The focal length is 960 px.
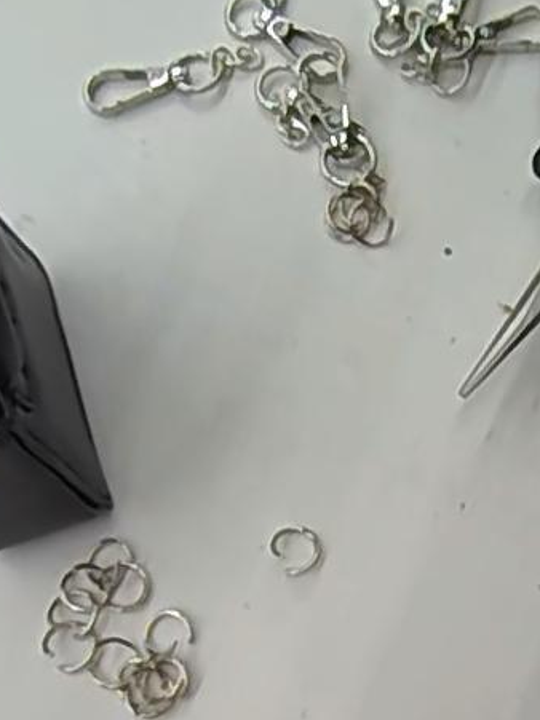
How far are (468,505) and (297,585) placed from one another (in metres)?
0.049

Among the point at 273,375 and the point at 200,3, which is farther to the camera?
the point at 200,3

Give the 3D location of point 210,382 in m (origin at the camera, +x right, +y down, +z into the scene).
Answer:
(-0.016, 0.006, 0.263)

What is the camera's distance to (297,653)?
0.764 ft

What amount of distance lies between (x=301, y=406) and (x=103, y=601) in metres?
0.072

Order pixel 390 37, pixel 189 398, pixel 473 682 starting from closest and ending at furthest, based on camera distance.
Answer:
pixel 473 682 < pixel 189 398 < pixel 390 37

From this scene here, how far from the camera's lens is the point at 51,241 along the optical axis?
0.283m

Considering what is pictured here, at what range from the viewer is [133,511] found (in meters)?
0.252

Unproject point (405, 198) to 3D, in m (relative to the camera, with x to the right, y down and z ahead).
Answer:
(0.038, -0.045, 0.277)

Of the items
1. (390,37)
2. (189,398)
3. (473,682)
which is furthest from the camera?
(390,37)

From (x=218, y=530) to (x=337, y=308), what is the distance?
0.226 ft

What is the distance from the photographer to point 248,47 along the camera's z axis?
0.299m

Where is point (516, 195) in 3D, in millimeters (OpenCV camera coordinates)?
(69, -45, 271)

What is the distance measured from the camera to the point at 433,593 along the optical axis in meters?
0.235

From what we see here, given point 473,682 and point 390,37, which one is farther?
point 390,37

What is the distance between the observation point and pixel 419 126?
28.4cm

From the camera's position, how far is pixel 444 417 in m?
0.251

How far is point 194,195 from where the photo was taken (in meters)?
0.285

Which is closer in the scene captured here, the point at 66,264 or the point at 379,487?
the point at 379,487

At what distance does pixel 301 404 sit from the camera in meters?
0.258

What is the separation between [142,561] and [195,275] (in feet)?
0.265

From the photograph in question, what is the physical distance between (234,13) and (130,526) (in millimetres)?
156
